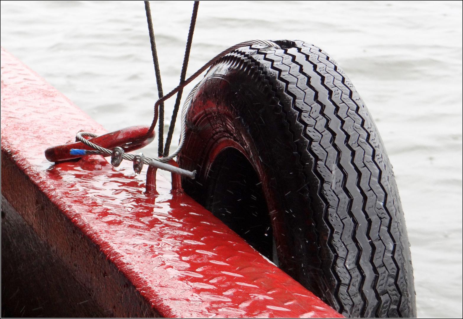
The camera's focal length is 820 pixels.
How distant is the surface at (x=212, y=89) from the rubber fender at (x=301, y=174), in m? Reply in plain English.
Close to 0.42 m.
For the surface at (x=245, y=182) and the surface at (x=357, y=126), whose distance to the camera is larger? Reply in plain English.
The surface at (x=245, y=182), it's more distant.
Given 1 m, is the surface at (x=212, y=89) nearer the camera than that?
no
